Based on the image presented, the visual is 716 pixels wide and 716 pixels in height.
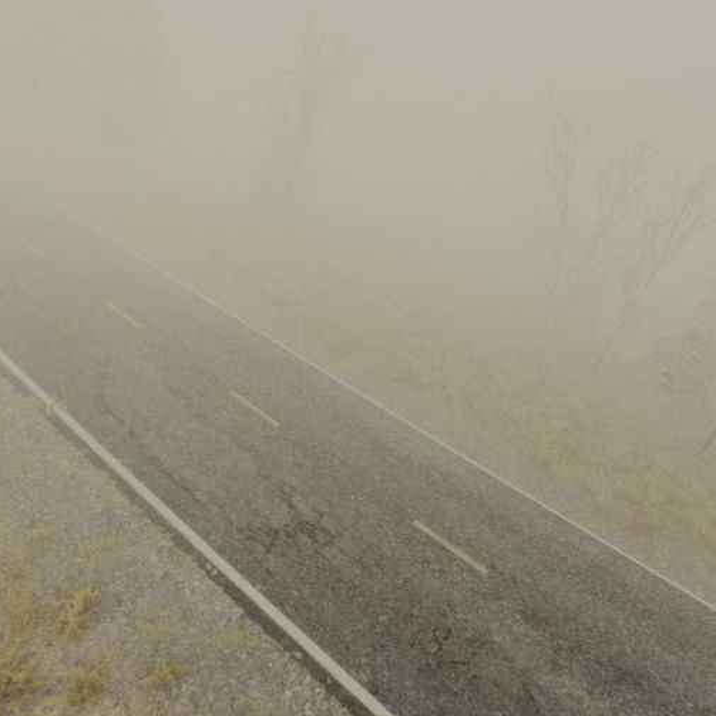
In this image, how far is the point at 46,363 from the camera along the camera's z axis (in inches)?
442

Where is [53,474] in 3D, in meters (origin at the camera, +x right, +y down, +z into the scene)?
(-5.89, 2.26, 8.70)

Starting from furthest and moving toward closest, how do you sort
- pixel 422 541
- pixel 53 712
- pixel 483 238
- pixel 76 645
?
pixel 483 238 → pixel 422 541 → pixel 76 645 → pixel 53 712

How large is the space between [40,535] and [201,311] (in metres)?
9.85

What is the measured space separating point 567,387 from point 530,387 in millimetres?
2501

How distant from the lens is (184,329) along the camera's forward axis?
575 inches

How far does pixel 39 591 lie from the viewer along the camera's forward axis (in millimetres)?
6812

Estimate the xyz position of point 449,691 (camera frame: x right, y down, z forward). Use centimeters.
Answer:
(143, 522, 710)

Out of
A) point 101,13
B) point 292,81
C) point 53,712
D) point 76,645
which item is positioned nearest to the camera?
point 53,712

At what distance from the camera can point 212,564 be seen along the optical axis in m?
7.89

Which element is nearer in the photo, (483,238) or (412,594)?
(412,594)

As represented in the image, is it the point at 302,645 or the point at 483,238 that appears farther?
the point at 483,238

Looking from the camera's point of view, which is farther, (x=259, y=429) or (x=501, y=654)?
(x=259, y=429)

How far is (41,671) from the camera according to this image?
5.97 meters

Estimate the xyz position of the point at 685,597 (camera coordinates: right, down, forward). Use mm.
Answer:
(7599, 5553, 10615)

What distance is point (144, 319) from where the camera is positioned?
47.2ft

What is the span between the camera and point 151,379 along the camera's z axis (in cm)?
1180

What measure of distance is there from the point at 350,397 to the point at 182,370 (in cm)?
494

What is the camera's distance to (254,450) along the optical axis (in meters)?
10.5

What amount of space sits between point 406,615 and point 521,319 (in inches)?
868

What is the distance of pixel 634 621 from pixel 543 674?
9.85ft
